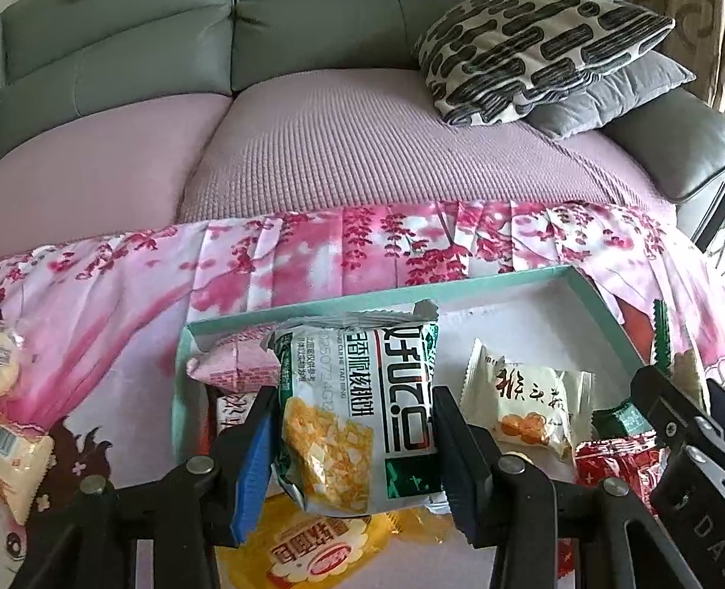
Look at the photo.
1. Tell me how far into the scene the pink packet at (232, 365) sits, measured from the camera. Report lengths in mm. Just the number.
175
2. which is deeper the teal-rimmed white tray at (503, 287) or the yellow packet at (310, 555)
teal-rimmed white tray
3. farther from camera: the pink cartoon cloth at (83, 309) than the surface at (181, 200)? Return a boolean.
false
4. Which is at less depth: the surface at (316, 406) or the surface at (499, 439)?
surface at (316, 406)
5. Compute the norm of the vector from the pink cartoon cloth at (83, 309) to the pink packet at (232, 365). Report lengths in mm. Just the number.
188
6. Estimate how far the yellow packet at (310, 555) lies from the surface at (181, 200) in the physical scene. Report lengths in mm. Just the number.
446
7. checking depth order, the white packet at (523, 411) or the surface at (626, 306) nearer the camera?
white packet at (523, 411)
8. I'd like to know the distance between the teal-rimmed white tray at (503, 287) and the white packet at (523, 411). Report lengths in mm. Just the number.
101
